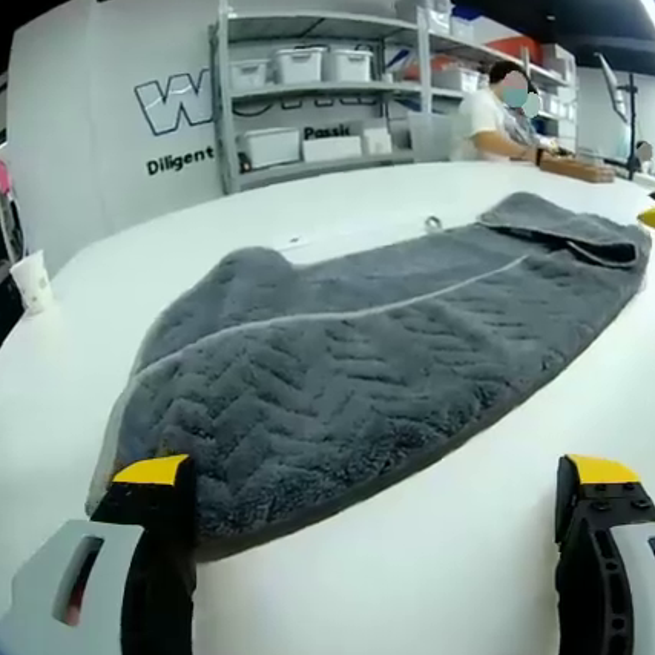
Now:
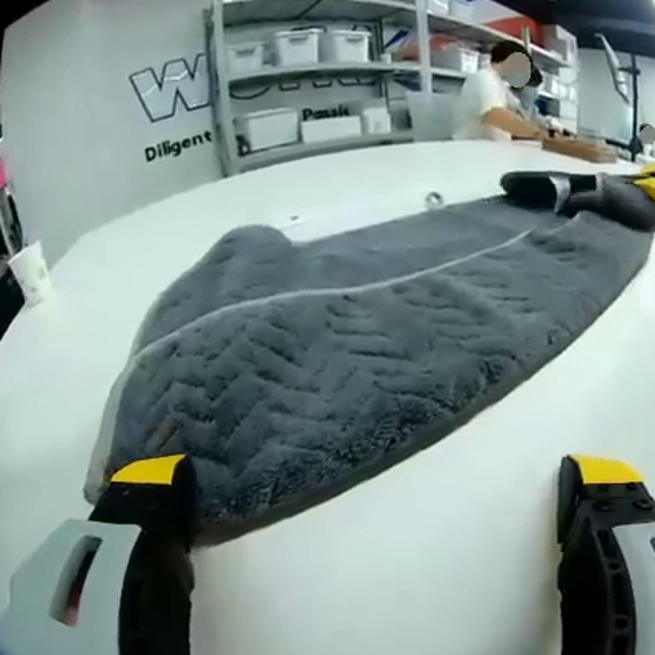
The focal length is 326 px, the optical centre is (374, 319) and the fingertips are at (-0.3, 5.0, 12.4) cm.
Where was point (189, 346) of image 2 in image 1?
[191, 365]
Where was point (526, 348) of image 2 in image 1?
[520, 375]
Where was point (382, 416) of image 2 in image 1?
[378, 439]
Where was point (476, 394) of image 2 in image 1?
[469, 420]
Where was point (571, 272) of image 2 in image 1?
[566, 297]
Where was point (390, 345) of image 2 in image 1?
[386, 370]
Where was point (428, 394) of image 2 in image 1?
[423, 419]
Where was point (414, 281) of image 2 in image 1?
[412, 306]
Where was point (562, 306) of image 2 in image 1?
[556, 332]
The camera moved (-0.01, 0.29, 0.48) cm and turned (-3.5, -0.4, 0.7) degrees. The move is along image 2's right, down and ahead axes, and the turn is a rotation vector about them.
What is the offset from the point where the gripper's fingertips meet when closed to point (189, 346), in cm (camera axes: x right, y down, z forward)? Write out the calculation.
Match in image 1: (191, 365)
Lens distortion: too large to triangulate
Estimated depth ≈ 15.5 cm
Right of the camera ≈ -9.9 cm
Down from the camera ≈ 1.4 cm
Offset = (right, down, depth) - fingertips = (-9.9, 1.4, 15.5) - (-0.3, 5.0, 12.4) = (-9.6, -3.6, 3.1) cm
Between the fingers? no
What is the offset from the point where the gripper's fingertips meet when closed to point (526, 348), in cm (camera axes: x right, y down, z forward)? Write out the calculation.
Match in image 1: (520, 375)
Lens distortion: too large to triangulate
Estimated depth ≈ 15.9 cm
Right of the camera ≈ 8.1 cm
Down from the camera ≈ 1.6 cm
Offset = (right, down, depth) - fingertips = (8.1, 1.6, 15.9) - (-0.3, 5.0, 12.4) = (8.4, -3.4, 3.5) cm
Between the fingers? no
